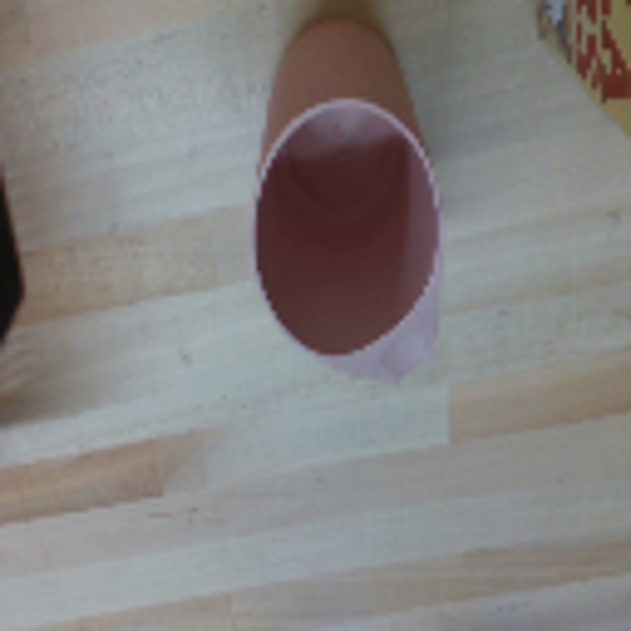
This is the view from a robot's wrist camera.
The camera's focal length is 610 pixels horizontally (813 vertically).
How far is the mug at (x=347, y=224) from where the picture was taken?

34.5 cm.

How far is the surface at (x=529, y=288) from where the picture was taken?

37.5 cm.

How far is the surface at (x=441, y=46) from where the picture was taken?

32.7 cm.

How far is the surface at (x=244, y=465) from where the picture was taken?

41.5 cm.

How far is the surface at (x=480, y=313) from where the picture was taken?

38.0 cm.

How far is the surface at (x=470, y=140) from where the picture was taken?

34.5 cm.

